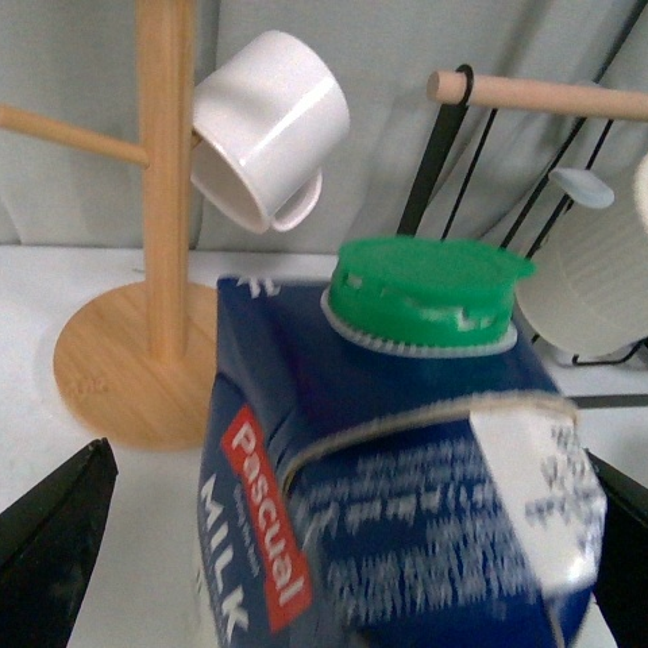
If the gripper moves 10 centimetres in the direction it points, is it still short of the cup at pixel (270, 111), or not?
yes
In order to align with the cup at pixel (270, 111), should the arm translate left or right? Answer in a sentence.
The side of the gripper that the cup at pixel (270, 111) is on is the left.
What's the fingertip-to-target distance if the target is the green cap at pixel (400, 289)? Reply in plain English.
Straight-line range from the fingertips to the green cap at pixel (400, 289): 3.7 centimetres.
